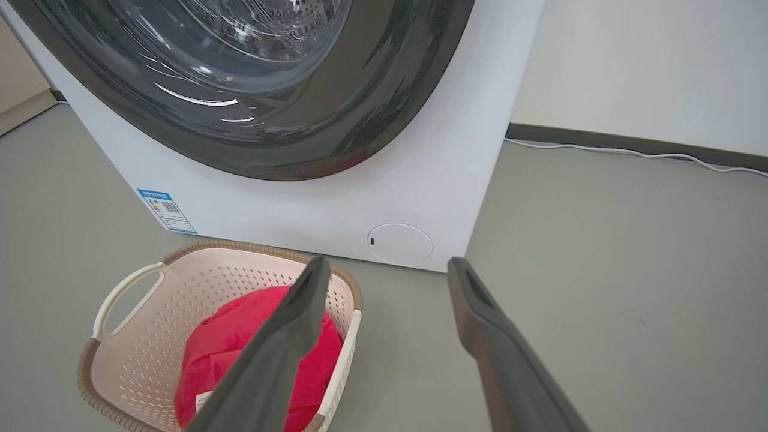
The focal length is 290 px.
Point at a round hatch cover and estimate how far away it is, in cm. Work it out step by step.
Position in the image: (399, 244)
Edge pixels: (368, 244), (432, 244)
Span in the image = 432 - 368 = 64 px
True span: about 12.0 cm
Depth = focal length * true span / span in the image = 290 * 12.0 / 64 = 54.4 cm
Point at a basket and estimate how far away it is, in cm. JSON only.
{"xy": [156, 336], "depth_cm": 40.4}
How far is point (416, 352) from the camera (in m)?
0.502
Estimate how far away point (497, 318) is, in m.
0.079
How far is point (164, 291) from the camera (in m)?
0.419
